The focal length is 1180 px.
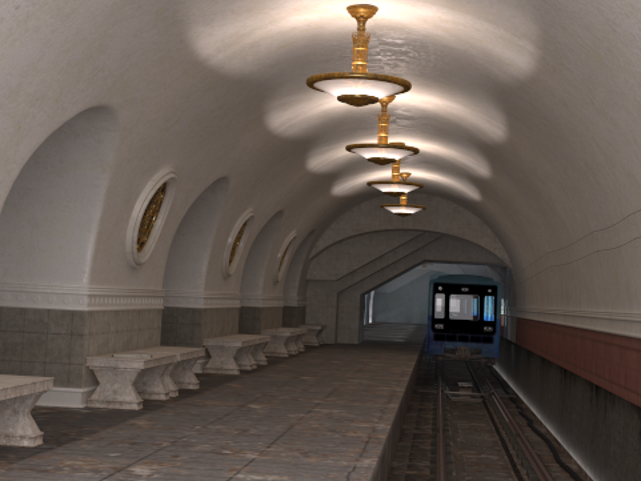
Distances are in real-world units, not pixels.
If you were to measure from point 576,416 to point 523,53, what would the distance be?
8377 millimetres

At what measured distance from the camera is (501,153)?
17605 millimetres

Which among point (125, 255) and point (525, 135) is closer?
point (125, 255)

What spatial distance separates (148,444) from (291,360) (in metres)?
13.3

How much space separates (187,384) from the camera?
14.9m

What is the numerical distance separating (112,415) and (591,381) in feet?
22.8

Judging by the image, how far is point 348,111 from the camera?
1711 centimetres

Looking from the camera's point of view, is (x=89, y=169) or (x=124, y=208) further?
(x=124, y=208)

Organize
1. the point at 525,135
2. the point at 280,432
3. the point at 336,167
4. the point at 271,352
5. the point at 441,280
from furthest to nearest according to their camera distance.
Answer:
the point at 441,280 → the point at 271,352 → the point at 336,167 → the point at 525,135 → the point at 280,432

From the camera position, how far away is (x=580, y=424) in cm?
1739

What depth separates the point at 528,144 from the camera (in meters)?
15.2

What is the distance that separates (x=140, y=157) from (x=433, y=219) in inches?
727

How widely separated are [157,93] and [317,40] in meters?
1.99

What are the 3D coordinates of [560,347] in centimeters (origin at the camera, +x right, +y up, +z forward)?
(397, -176, 1962)

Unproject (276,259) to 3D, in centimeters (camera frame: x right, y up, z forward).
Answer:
(-93, -39, 2504)

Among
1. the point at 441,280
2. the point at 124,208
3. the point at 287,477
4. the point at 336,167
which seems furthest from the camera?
the point at 441,280

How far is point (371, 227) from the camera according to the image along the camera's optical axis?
3041 centimetres

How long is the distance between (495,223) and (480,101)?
13.2m

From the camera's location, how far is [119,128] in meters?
11.3

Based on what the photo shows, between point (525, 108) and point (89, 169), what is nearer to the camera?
point (89, 169)

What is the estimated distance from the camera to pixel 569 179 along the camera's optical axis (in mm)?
14345

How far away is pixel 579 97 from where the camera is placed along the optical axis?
10904 mm

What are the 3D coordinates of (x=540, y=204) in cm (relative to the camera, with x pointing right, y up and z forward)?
(341, 56, 1830)
